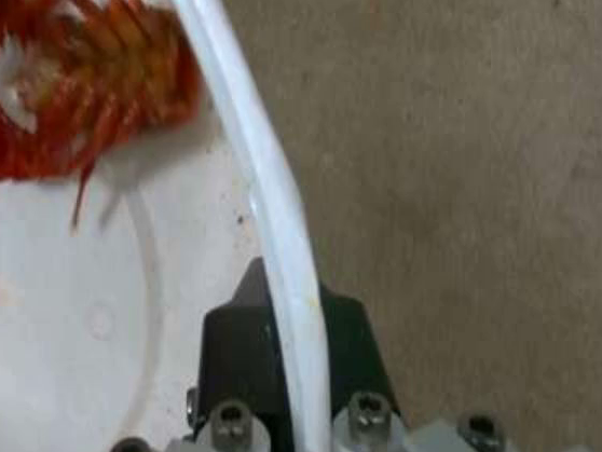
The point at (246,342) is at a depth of 111 millimeters.
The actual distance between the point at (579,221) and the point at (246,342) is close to 653 millimeters.
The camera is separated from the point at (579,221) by 668 millimeters.
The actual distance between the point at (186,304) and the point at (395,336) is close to 571 millimeters.
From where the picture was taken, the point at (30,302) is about 191 millimeters away.
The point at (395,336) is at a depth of 721 millimeters.
